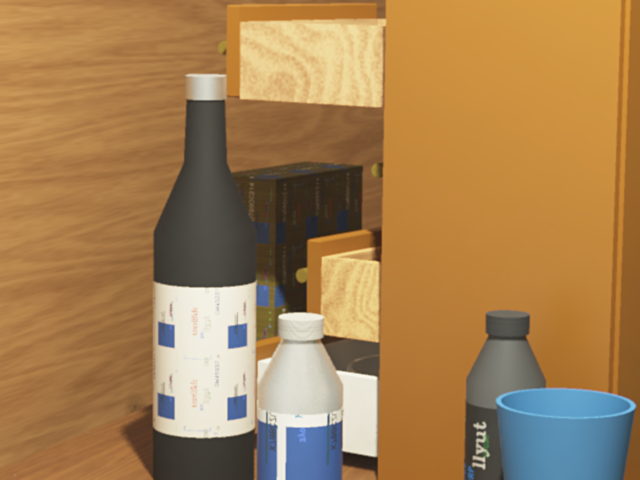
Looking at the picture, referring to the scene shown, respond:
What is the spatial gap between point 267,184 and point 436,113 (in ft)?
1.00

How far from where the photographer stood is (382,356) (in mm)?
1464

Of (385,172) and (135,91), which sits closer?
(385,172)

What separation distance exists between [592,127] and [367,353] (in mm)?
398

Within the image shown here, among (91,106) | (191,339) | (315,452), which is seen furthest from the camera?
(91,106)

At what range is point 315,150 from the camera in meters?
2.15

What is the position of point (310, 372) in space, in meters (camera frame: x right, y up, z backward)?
(-0.006, -0.087, -1.308)

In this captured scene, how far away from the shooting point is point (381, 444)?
147.3 cm

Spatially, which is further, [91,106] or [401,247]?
[91,106]

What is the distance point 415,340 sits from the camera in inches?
56.94

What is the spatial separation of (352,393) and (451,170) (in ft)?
0.67

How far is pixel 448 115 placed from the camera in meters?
1.41

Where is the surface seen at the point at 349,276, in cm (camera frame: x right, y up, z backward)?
(2.2, -2.8, -150.2)

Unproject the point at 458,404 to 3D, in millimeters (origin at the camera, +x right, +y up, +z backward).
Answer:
(100, -118, -1431)

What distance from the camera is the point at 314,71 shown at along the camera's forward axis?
150.1cm

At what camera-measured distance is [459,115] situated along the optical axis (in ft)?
4.61

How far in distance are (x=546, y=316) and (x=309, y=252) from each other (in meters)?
0.22

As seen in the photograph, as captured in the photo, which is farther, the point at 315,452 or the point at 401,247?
the point at 401,247

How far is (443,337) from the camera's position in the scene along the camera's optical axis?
4.698 feet

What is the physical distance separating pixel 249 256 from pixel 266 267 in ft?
0.82

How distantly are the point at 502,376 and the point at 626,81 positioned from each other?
0.21 m

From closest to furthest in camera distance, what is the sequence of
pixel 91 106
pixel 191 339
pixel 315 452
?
1. pixel 315 452
2. pixel 191 339
3. pixel 91 106

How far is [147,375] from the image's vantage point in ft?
5.96
